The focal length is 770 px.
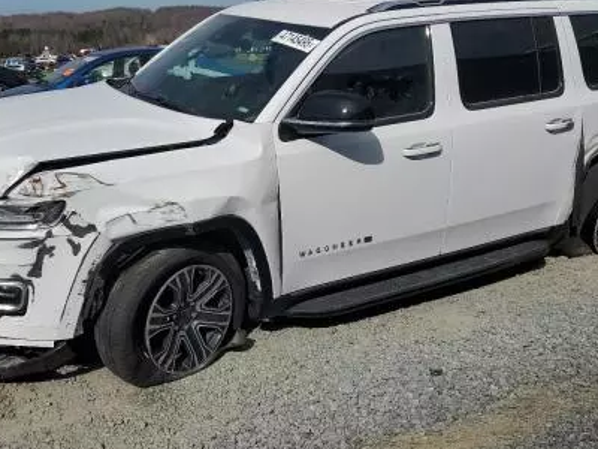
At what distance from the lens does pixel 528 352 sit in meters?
4.25

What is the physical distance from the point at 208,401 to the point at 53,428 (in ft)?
2.38

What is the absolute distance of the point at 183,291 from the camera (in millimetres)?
3744

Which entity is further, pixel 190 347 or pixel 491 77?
pixel 491 77

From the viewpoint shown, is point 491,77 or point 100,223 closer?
point 100,223

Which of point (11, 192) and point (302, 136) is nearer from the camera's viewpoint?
point (11, 192)

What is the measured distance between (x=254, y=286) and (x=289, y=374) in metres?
0.49

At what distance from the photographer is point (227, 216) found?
12.1ft

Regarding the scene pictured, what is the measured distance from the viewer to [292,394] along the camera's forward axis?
3792 mm

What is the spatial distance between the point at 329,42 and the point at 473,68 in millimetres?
958

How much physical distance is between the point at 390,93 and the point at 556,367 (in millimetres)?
1688

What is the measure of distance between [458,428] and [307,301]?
3.38ft

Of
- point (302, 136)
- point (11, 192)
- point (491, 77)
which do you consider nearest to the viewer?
point (11, 192)

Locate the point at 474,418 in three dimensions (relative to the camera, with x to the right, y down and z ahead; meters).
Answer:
(0.81, 0.89, 3.59)

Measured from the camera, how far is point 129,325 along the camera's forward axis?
357 cm

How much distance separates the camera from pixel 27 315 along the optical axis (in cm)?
339

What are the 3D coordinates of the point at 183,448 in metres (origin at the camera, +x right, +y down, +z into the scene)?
(-0.51, 0.97, 3.36)

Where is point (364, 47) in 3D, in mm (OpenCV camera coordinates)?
(349, -954, 4142)

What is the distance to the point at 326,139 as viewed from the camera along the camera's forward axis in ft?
12.9

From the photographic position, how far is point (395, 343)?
4.32 meters

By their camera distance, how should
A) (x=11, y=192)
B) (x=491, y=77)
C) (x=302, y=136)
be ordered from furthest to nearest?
(x=491, y=77), (x=302, y=136), (x=11, y=192)

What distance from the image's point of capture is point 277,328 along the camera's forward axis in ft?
14.8

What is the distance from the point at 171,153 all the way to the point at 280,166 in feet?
1.80
